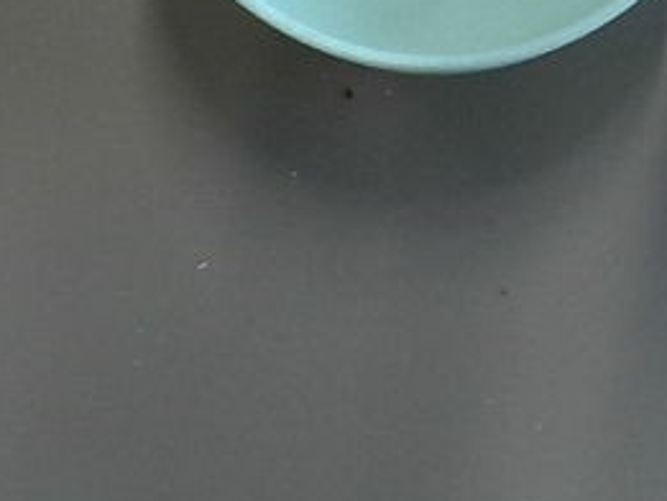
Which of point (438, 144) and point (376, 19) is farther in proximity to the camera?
point (438, 144)

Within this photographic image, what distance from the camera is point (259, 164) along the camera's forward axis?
31.0 centimetres

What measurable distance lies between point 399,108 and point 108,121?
76 mm

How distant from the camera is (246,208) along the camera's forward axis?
309 mm

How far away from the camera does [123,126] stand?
315 millimetres

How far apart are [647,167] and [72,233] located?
0.490ft

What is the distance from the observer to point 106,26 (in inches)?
12.51

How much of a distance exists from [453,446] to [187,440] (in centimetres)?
6.8

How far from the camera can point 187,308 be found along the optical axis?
309mm

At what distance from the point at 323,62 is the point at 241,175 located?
0.04 metres

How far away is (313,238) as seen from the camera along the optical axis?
307mm

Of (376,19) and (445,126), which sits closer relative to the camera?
(376,19)

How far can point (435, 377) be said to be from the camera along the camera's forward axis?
0.30 meters

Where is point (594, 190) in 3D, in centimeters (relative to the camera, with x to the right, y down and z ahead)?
(6.7, -1.5, 29.9)

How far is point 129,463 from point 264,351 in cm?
4.5

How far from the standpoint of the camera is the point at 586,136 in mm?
301

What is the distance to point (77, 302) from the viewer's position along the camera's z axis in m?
0.31

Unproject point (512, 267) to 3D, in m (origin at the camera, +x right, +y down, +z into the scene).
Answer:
(0.046, 0.004, 0.300)

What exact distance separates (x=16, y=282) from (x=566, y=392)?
145 mm

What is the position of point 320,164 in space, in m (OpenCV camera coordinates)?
(-0.003, -0.022, 0.308)
